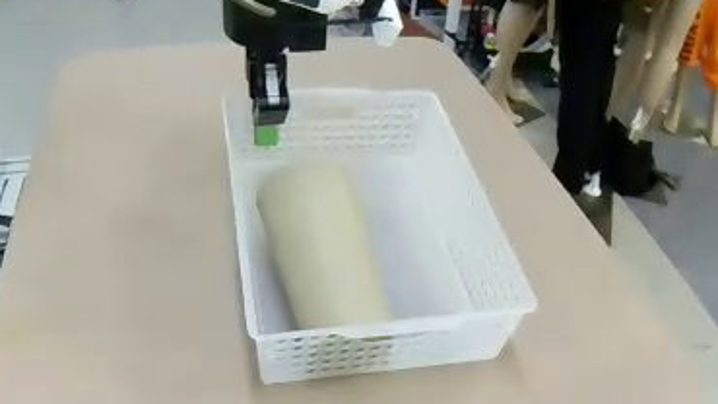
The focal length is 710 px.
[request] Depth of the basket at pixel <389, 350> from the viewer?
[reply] roughly 51.1cm
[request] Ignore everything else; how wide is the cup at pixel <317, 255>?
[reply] roughly 7.3cm
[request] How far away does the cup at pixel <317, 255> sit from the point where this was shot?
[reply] roughly 51.4cm
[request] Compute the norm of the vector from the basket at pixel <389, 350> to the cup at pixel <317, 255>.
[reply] roughly 8.7cm
